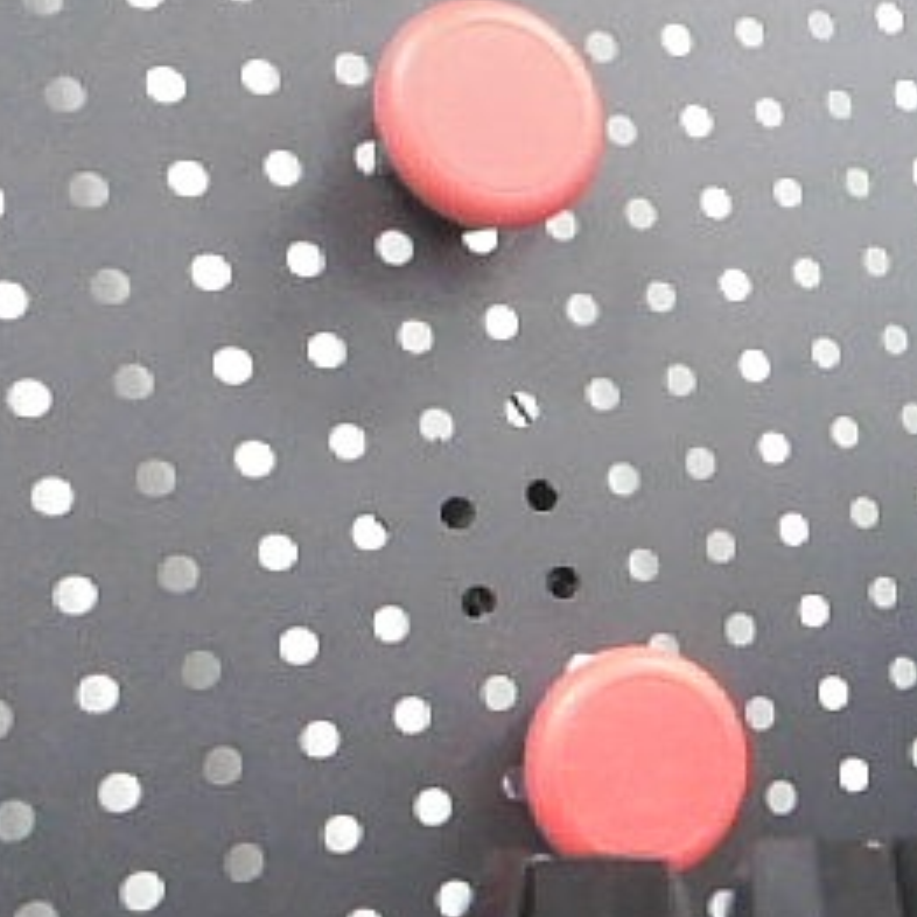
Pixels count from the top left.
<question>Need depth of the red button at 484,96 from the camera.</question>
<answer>Around 28.5 centimetres.</answer>
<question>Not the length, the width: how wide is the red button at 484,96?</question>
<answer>About 3.8 centimetres.</answer>
